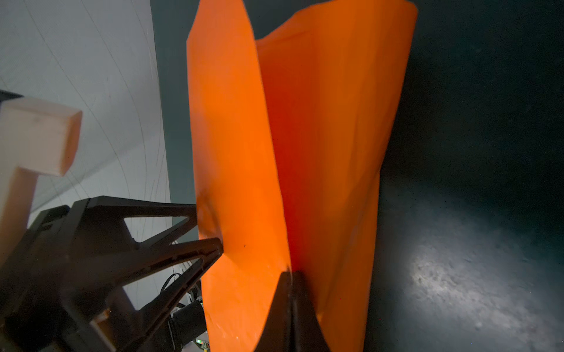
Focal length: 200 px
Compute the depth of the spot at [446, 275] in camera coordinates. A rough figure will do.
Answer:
116 millimeters.
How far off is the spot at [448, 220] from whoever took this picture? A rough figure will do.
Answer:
The camera is 113 millimeters from the spot at [448, 220].
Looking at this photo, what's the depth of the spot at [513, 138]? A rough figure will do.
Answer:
It's roughly 92 millimeters from the lens.
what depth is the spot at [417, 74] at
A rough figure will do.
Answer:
About 116 millimeters from the camera.
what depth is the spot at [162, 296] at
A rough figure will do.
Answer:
About 148 millimeters.
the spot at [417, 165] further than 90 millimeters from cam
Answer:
Yes.
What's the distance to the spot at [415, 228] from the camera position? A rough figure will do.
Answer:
The depth is 126 millimeters.
